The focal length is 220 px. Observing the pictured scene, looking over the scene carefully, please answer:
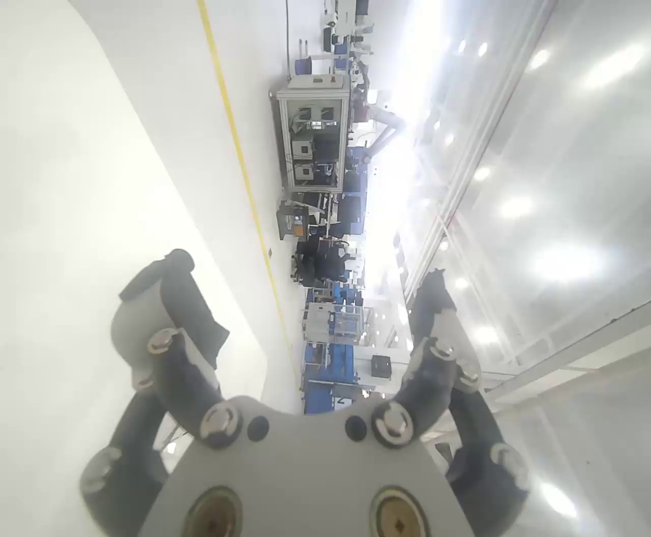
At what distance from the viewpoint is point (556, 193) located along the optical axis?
331.4 centimetres

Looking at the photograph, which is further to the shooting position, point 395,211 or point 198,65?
point 395,211

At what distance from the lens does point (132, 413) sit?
73 mm

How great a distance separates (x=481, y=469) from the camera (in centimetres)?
6.3

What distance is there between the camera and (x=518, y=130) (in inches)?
152.86

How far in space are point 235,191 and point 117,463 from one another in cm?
213.6

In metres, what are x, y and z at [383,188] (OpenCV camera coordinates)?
(1.750, -1.956, 5.651)

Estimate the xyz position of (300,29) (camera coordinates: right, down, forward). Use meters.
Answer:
(-0.194, -3.743, 3.583)

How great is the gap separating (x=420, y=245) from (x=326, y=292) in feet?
9.722

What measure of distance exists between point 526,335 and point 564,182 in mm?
2515

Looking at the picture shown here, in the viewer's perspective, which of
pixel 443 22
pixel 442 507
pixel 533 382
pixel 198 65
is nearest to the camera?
pixel 442 507

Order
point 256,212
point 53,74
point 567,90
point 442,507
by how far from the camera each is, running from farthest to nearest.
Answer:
point 567,90 → point 256,212 → point 53,74 → point 442,507

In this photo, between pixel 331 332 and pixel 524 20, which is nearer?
pixel 524 20

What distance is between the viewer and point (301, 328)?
19.166 ft

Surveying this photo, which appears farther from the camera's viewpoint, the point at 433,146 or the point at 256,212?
the point at 433,146

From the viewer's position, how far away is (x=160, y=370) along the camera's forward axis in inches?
2.77

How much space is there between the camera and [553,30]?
10.663 feet

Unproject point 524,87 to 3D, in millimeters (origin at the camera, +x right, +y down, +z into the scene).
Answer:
(3470, -2953, 3730)

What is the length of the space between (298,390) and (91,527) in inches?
248.74

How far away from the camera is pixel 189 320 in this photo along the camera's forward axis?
0.091 meters

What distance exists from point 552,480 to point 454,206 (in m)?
5.028

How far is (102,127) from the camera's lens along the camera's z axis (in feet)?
0.806

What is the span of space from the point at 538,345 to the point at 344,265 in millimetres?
3518
